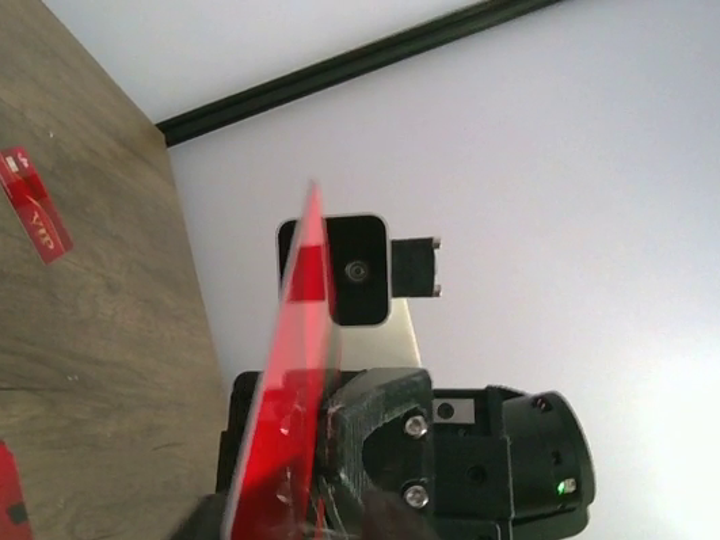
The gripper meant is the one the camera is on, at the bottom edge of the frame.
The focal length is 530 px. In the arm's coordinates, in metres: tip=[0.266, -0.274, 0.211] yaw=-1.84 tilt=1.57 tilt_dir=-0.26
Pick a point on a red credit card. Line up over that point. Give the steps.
Red credit card: at (270, 491)
Where the gripper would land: (299, 524)
Offset right in the picture ≈ -0.016 m
Offset up in the picture ≈ -0.009 m (measured in the arm's xy plane; from this camera angle, the point appears above the landing spot)
Picture right, in the arm's axes = (cos(yaw), sin(yaw)) = (cos(-1.84), sin(-1.84)) = (-0.266, -0.964)
Picture up, in the arm's axes = (-sin(yaw), cos(yaw)) = (0.964, -0.266)
Move = offset right · picture right + offset up · picture up = -0.016 · (-0.266, -0.964) + (-0.009) · (0.964, -0.266) = (-0.004, 0.018) m
New position = tip + move = (0.266, -0.274) + (-0.004, 0.018) = (0.262, -0.256) m
Length of the move = √((-0.004)² + 0.018²) = 0.018 m
Already lined up (within 0.02 m)? 0.018 < 0.02, so yes
